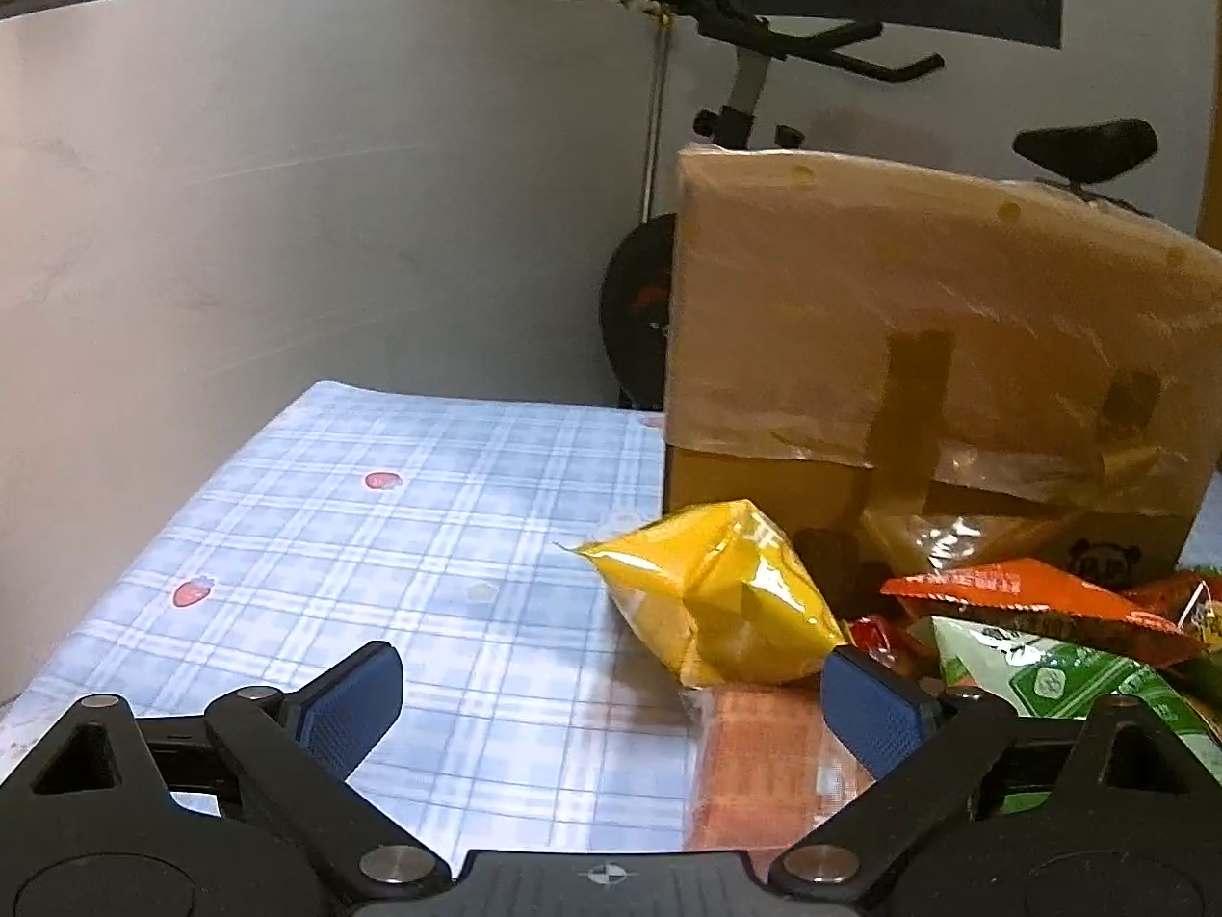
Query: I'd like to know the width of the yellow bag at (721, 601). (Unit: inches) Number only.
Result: 3
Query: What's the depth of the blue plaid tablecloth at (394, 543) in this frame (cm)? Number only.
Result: 42
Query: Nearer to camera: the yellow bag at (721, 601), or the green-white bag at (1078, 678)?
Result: green-white bag
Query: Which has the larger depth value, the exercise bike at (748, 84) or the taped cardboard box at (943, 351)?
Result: exercise bike
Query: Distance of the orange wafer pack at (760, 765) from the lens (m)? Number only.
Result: 0.23
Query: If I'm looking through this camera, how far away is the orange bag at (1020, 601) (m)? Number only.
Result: 0.23
